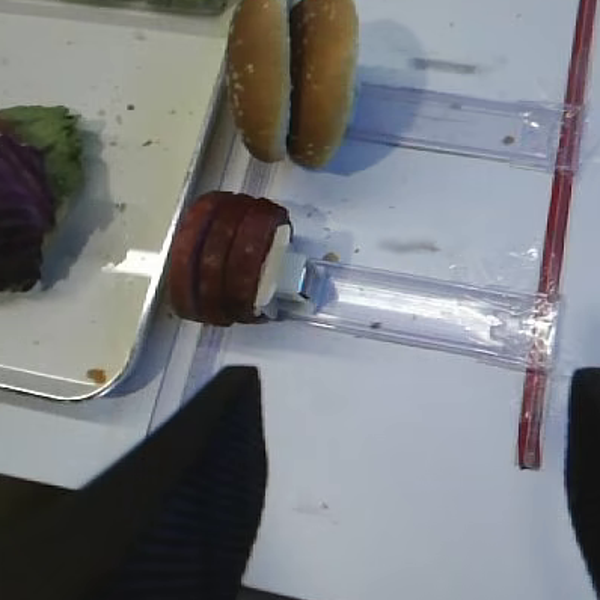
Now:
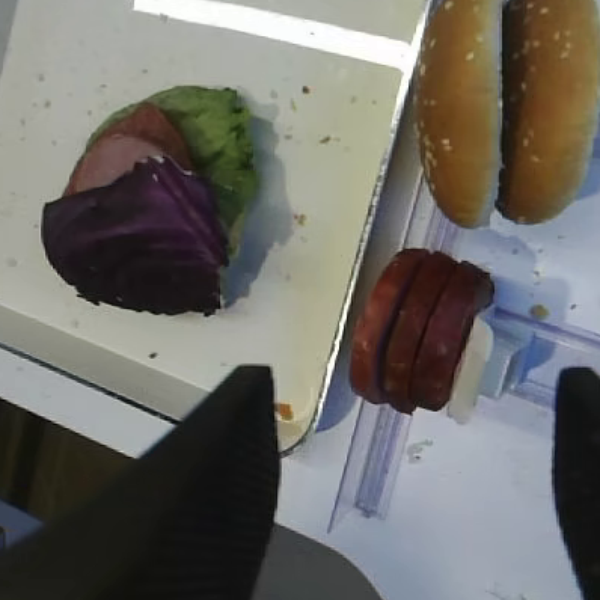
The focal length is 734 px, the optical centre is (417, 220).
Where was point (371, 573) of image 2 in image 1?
hidden
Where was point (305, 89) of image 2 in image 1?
[130, 107]
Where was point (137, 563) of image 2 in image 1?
on the gripper
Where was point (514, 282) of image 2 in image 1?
[310, 238]
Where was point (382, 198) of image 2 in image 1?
[196, 179]
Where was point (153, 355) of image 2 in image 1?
out of view
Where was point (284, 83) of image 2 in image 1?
[111, 104]
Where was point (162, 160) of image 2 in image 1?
out of view
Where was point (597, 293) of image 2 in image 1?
[375, 238]
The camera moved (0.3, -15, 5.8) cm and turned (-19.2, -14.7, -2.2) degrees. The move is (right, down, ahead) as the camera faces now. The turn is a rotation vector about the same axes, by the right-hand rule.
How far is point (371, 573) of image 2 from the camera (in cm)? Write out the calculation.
In image 1: hidden, so can't triangulate
Estimated depth ~ 34.1 cm
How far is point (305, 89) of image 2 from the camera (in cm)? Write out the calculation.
In image 1: (130, 107)
Lens distortion: small
With the camera's turn undone = (130, 107) rotated by (19.2, 14.7, 2.2) degrees = (322, -161)
Disparity in y = -161 - 89 = -250 px
Pixels from centre = -161 - 220 = -381 px
Depth = (focal length * move down - pixels from centre * move ahead) / disparity = (734 * (-15) - (-381) * 5.8) / (-250) = (-11010 - (-2209.8)) / (-250) = -8800.2 / (-250) = 35.2 cm
